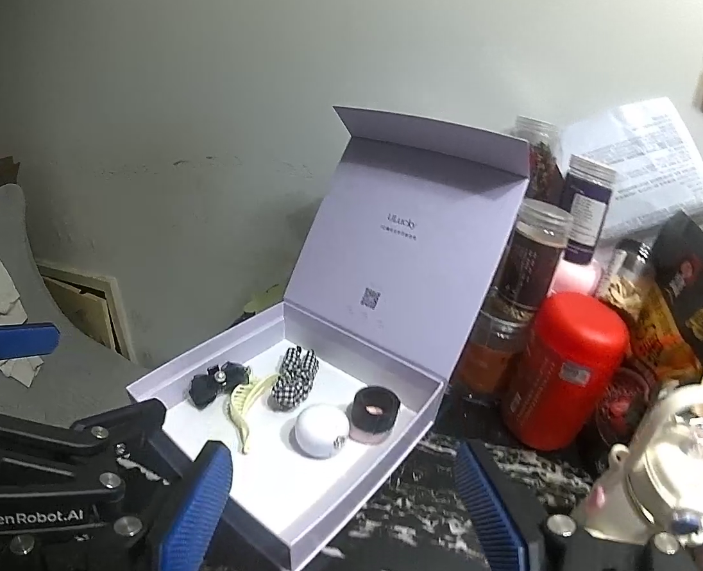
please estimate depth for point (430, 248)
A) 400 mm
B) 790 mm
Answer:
A
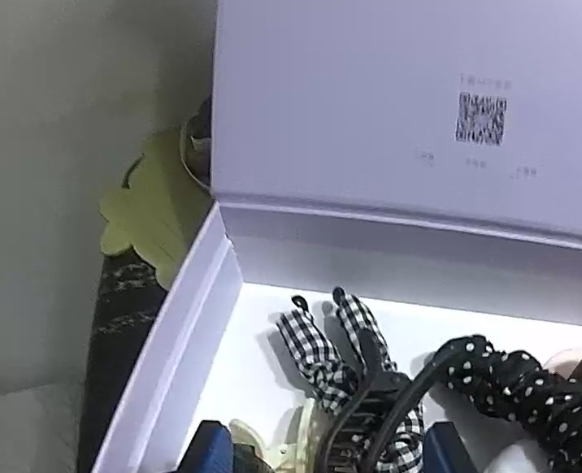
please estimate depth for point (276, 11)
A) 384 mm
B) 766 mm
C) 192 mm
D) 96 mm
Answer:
C
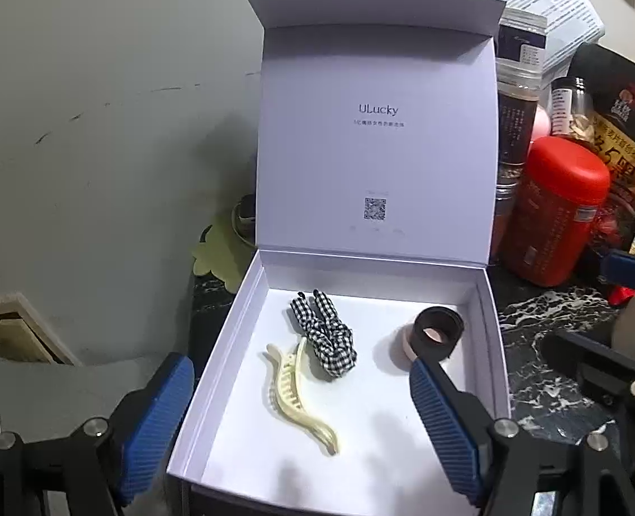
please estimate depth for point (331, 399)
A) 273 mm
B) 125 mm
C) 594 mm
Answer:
A
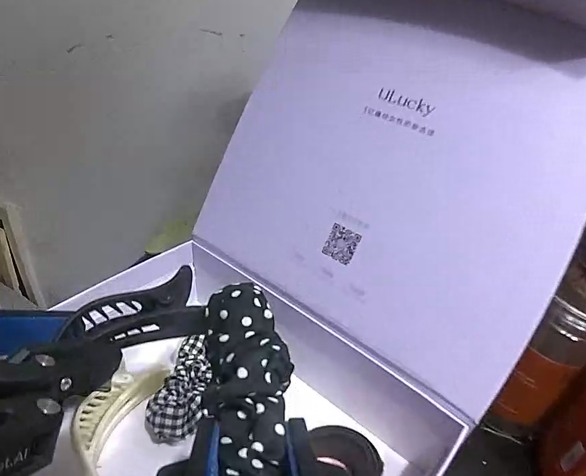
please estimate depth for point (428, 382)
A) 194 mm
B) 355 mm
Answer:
A
